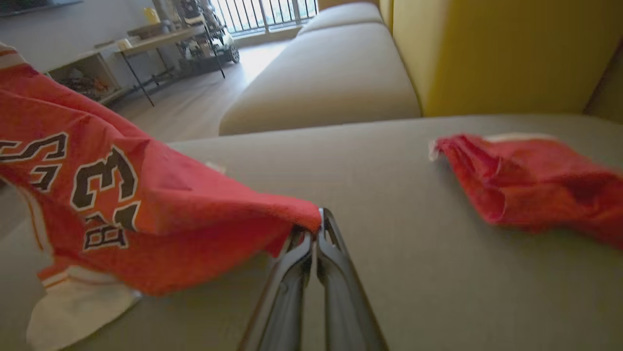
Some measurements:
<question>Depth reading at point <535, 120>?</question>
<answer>Around 14.1 in</answer>
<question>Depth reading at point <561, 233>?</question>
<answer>Around 8.1 in</answer>
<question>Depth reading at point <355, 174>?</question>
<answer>Around 12.4 in</answer>
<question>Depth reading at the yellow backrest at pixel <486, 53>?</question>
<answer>Around 16.9 in</answer>
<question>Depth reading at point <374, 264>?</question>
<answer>Around 8.6 in</answer>
